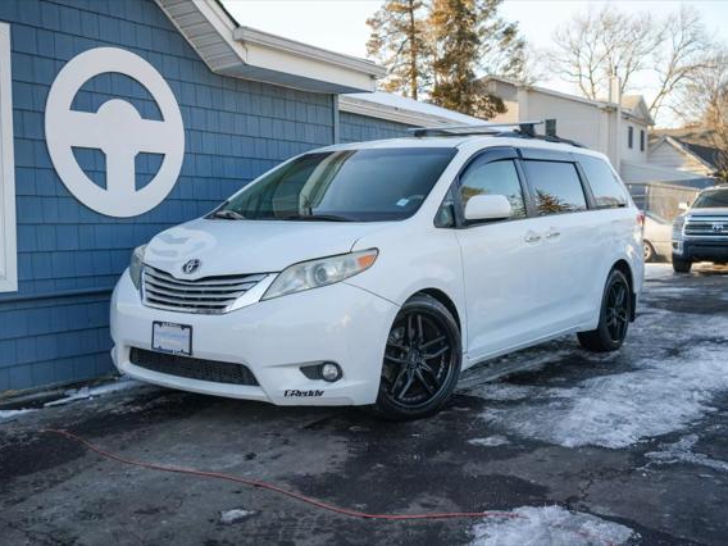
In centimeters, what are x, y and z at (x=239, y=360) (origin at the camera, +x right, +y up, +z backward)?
(-69, -48, -429)

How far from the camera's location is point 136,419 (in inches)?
199

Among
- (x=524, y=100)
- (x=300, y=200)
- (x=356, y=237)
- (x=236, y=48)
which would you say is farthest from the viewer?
(x=524, y=100)

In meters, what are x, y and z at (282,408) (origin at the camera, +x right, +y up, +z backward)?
(-0.54, -0.90, -5.17)

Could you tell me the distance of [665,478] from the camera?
3.86m

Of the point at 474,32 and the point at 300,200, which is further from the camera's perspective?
the point at 474,32

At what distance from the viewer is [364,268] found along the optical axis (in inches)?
174

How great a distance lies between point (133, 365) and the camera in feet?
16.0

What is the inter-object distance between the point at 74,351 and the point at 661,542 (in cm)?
465

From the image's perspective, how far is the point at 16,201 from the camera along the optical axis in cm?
573

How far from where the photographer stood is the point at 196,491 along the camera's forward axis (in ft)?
12.2

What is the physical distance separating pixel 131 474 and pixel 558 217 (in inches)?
151

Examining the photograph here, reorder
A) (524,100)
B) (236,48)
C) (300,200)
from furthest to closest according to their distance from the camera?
1. (524,100)
2. (236,48)
3. (300,200)

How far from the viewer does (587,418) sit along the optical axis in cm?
492

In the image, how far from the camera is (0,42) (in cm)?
561

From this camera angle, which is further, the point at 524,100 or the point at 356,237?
the point at 524,100

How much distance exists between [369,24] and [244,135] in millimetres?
31546

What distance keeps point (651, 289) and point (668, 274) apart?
3.03m

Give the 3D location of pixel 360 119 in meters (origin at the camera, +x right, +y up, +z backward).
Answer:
(-0.04, 2.08, -10.59)

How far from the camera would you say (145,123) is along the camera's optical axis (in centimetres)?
672

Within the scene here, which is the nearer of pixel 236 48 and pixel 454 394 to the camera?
pixel 454 394

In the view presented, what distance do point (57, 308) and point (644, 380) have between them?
4564 mm

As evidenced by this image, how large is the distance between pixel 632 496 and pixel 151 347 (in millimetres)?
2780
